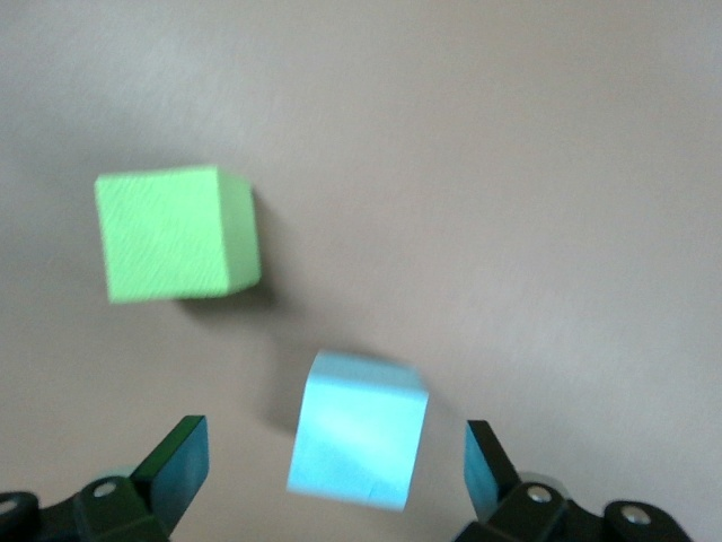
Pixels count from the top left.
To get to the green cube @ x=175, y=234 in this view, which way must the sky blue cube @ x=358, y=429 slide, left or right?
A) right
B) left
B
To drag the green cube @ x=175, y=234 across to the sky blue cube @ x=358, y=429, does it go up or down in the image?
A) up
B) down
B
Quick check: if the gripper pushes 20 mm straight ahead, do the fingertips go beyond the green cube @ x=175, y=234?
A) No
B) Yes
A
